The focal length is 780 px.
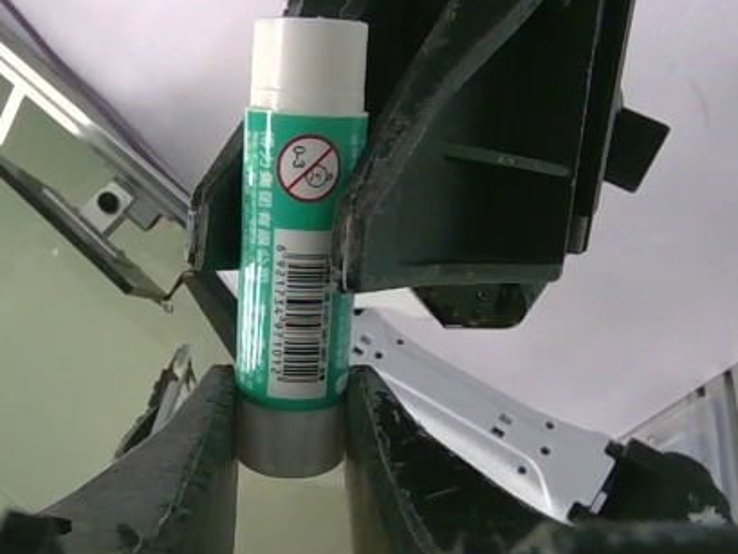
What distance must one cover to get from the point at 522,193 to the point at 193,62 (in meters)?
0.65

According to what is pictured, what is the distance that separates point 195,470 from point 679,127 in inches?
25.99

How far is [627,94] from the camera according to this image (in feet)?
2.21

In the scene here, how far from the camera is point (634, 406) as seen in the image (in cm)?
80.6

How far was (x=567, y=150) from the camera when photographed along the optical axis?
6.84 inches

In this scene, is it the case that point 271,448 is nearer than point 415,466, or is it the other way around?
point 415,466

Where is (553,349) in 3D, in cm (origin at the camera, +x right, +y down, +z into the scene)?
(18.3, 7.3, 80.3)

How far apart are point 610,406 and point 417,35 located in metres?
0.71

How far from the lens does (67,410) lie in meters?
1.36

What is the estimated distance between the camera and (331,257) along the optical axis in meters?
0.12

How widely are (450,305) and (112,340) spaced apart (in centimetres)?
103.5

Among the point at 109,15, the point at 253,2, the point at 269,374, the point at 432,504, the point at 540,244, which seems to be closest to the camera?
the point at 432,504

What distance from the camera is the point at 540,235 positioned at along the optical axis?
6.97 inches

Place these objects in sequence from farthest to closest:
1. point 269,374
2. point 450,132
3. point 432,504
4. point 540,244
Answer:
point 540,244, point 450,132, point 269,374, point 432,504

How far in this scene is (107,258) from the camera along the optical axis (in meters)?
0.72

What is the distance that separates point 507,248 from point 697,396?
2.171 feet

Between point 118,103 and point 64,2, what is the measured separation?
0.11 m

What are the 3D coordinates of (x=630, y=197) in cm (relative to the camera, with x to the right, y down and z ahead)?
(22.8, -7.0, 71.0)

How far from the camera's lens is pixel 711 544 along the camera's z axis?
35 millimetres

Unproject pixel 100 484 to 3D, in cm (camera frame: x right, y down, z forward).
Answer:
(-3.1, 2.4, 8.5)

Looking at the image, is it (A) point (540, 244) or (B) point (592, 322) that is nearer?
(A) point (540, 244)

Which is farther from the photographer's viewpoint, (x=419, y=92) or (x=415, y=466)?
(x=419, y=92)

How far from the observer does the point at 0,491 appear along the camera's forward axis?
1513 millimetres
